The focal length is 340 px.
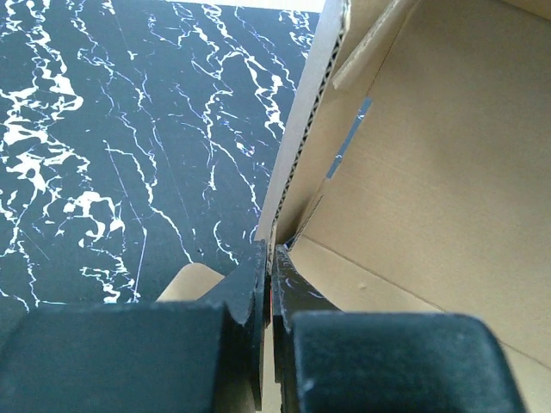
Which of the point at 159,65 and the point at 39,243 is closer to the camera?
the point at 39,243

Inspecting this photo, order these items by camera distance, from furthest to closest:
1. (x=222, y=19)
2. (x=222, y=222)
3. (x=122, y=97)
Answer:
1. (x=222, y=19)
2. (x=122, y=97)
3. (x=222, y=222)

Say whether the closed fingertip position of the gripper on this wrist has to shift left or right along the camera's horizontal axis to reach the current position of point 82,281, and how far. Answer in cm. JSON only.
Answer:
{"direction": "left", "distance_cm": 11.6}

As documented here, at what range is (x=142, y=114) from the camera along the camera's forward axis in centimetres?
30.3

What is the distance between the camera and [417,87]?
0.17 meters

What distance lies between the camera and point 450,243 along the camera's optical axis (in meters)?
0.21

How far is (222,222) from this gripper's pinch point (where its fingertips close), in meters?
0.11

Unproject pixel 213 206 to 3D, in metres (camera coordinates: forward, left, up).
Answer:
(0.262, 0.050, 0.003)

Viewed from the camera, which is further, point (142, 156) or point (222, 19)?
point (222, 19)

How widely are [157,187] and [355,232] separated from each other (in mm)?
153

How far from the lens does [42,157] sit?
248mm

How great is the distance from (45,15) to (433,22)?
396mm

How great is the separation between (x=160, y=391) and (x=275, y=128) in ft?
1.05

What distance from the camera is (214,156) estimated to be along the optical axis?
295mm

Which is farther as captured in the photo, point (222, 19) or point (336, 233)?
point (222, 19)

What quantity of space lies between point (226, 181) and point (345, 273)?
121 mm

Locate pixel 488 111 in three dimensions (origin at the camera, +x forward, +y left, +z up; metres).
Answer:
(0.164, -0.104, 0.048)

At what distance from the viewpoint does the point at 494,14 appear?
14.2 cm

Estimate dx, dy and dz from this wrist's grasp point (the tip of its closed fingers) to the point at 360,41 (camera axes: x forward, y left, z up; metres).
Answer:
(-0.018, -0.035, 0.086)

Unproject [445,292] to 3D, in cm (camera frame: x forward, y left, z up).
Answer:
(23.1, -11.7, -5.8)

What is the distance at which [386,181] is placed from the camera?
20.2 centimetres

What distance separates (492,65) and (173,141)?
235mm

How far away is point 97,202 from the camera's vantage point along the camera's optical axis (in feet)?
0.78

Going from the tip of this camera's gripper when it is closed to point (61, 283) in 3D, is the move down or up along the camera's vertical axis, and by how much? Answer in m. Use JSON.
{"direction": "down", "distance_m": 0.025}

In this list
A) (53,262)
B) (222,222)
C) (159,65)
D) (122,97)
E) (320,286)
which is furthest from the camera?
(159,65)

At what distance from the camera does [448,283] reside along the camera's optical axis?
0.23 metres

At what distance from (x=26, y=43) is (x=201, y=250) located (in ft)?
0.91
